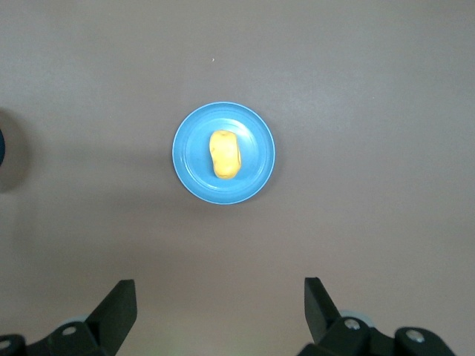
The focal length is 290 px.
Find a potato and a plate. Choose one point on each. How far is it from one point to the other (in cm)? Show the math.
Potato: pixel (225, 154), depth ≈ 51.3 cm
Plate: pixel (255, 159), depth ≈ 55.8 cm
Gap in the image plane ≈ 5.7 cm
Depth gap = 55.8 - 51.3 = 4.5 cm
Distance = sqrt(gap in the image plane^2 + depth gap^2) = sqrt(5.7^2 + 4.5^2) = 7.3 cm
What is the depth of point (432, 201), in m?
0.569
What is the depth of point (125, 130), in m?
0.566
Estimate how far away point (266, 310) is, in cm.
62.2
